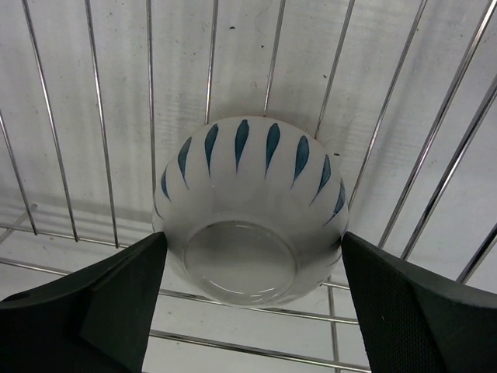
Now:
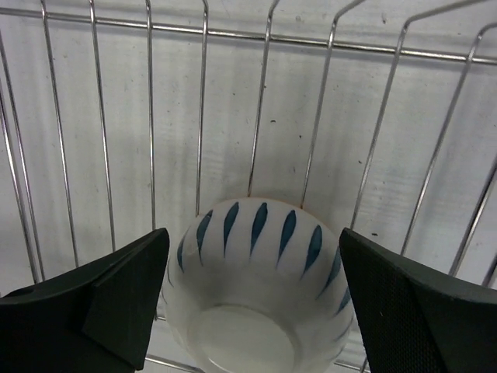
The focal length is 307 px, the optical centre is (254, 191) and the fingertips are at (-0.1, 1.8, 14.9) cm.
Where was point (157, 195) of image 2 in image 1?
[107, 117]
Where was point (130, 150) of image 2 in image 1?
[70, 62]
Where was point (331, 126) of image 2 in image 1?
[296, 35]
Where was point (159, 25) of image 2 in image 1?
out of view
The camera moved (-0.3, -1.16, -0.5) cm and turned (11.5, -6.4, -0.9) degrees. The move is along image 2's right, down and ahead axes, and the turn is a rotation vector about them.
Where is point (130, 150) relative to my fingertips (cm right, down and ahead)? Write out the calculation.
Same point in image 1: (70, 62)
Lens distortion: small
Without the rotation = (70, 62) rotated by (-11.5, 6.4, 0.9) degrees = (124, 132)
Parallax in y = 132 − 150 = -18 px
Pixels from centre = 132 − 191 = -59 px
Depth = (focal length × move down − pixels from centre × move ahead) / parallax = (307 × (-1.16) − (-59) × (-0.5)) / (-18) = (-356.12 − 29.5) / (-18) = -385.62 / (-18) = 21.4 cm
Right of the camera = (x − centre x) × depth / focal length = (130 − 254) × 21.4 / 307 = -8.6 cm
Down from the camera = (y − centre y) × depth / focal length = (150 − 191) × 21.4 / 307 = -2.9 cm
From the fingertips = (right, down, depth) − fingertips = (-8.6, -2.9, 21.4) − (-0.1, 1.8, 14.9) = (-8.5, -4.7, 6.5) cm
Between the fingers? no
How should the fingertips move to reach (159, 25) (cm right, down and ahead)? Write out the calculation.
Same point in image 1: out of view, so can't triangulate
Estimated depth ≈ 17.8 cm
Right of the camera ≈ -5.6 cm
Down from the camera ≈ -9.8 cm
From the fingertips = (right, down, depth) − fingertips = (-5.6, -9.8, 17.8) − (-0.1, 1.8, 14.9) = (-5.5, -11.6, 2.9) cm
Between the fingers? no
